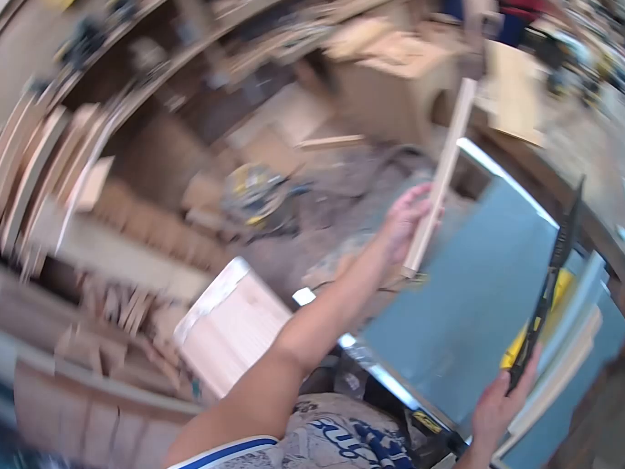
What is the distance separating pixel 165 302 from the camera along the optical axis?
139.7 centimetres

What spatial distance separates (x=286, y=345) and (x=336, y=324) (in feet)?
0.27

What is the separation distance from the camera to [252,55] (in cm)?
113.3

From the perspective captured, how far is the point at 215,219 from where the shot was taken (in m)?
1.46

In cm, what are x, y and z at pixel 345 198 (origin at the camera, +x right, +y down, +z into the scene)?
(19.4, -21.7, 167.5)

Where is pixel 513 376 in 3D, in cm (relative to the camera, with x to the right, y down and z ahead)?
(27.3, 20.0, 27.6)

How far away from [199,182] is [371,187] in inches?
39.34

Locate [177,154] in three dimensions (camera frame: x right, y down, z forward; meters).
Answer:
(-0.655, -0.377, 1.197)

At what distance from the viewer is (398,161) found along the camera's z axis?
67.52 inches

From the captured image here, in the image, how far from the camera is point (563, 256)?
0.896ft

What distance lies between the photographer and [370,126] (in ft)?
5.20

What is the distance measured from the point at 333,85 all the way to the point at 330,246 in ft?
3.25

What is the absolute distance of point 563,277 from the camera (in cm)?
45.9

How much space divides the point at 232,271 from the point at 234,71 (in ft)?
3.06

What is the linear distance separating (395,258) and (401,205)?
90mm

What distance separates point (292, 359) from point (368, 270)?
0.18 meters

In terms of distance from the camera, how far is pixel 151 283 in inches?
48.16

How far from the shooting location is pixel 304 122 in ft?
5.83
